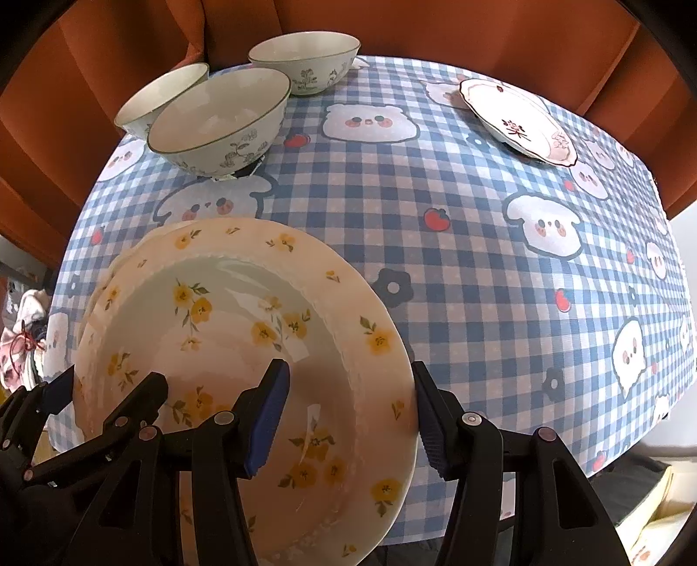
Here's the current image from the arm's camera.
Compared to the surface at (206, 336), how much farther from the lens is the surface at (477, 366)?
Just about 3.3 centimetres.
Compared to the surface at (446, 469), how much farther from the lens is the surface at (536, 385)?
Just about 10.1 centimetres.
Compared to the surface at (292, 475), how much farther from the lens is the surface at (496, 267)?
Just about 8.6 centimetres.
